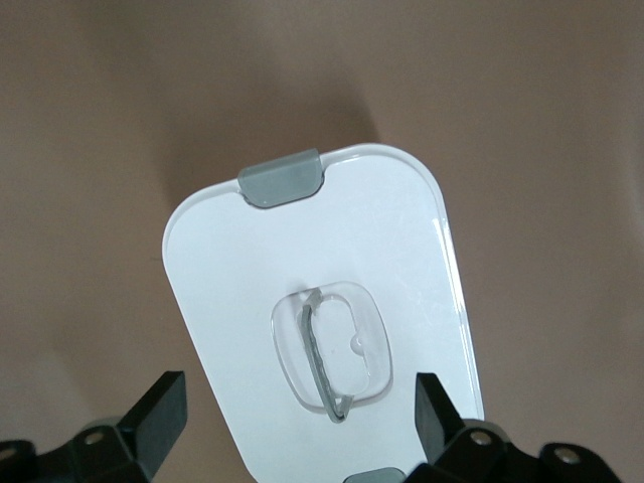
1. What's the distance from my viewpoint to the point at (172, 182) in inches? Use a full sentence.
Measured from the camera, the point at (172, 182) is 17.9 inches away.
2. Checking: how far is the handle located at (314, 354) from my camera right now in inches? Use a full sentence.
The camera sees the handle located at (314, 354) at a depth of 12.9 inches.
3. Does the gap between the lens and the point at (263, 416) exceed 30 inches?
no
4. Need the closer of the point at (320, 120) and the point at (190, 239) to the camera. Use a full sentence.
Of the two, the point at (320, 120) and the point at (190, 239), the one nearest the camera is the point at (190, 239).
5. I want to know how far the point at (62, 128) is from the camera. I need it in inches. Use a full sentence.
By my estimate, the point at (62, 128) is 17.2 inches from the camera.
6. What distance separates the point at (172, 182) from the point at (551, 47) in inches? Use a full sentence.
Taking depth into account, the point at (172, 182) and the point at (551, 47) are 17.5 inches apart.
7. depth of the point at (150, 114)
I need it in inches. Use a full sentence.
From the viewpoint of this photo, the point at (150, 114) is 17.1 inches away.
